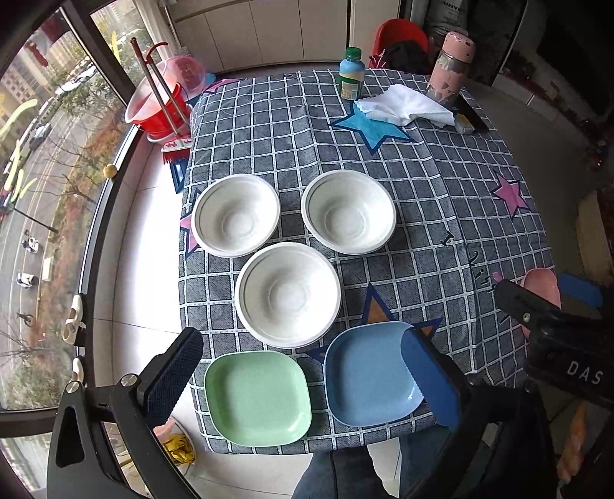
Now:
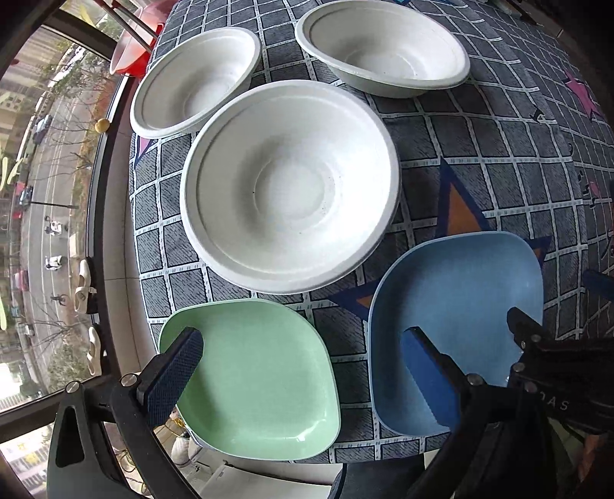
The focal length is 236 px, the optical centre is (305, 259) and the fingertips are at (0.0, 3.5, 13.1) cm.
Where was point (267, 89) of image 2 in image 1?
[283, 246]
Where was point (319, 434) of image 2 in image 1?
[299, 428]
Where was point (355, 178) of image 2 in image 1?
[322, 296]
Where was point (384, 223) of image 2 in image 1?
[332, 319]
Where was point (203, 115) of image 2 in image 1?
[247, 252]
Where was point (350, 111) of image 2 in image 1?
[322, 264]
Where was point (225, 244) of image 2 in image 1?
[256, 321]
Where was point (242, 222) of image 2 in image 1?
[262, 310]
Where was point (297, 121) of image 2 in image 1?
[295, 262]
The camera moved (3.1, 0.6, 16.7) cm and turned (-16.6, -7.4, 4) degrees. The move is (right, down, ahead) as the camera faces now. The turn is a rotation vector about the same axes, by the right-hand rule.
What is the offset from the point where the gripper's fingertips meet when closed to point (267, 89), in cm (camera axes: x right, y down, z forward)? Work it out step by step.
In image 1: (283, 246)
Lens distortion: too large to triangulate
Depth ≈ 12.5 cm
Right of the camera ≈ -2.5 cm
Down from the camera ≈ -11.3 cm
From the fingertips = (right, down, depth) − fingertips = (-2.5, -11.3, 12.5) − (0.0, 3.5, 13.1) = (-2.5, -14.8, -0.6) cm
Between the fingers? no
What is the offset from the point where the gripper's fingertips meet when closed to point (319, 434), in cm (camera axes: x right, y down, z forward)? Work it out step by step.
In image 1: (299, 428)
Lens distortion: too large to triangulate
Depth ≈ 15.0 cm
Right of the camera ≈ 1.2 cm
Down from the camera ≈ 14.0 cm
From the fingertips = (right, down, depth) − fingertips = (1.2, 14.0, 15.0) − (0.0, 3.5, 13.1) = (1.2, 10.5, 1.9) cm
Between the fingers? no
